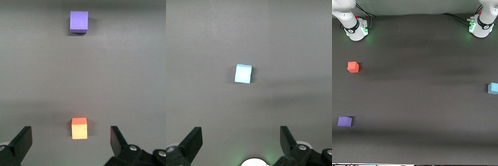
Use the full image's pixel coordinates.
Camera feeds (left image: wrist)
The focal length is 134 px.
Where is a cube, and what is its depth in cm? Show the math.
Location: (79, 128)
Edges: (79, 118), (79, 139)
Span in the image = 139 - 118 = 21 px
Physical span: about 8.4 cm
Distance = focal length * physical span / span in the image = 134 * 8.4 / 21 = 53.6 cm
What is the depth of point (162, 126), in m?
0.587
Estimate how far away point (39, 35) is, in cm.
52.6
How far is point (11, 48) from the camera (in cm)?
53.5
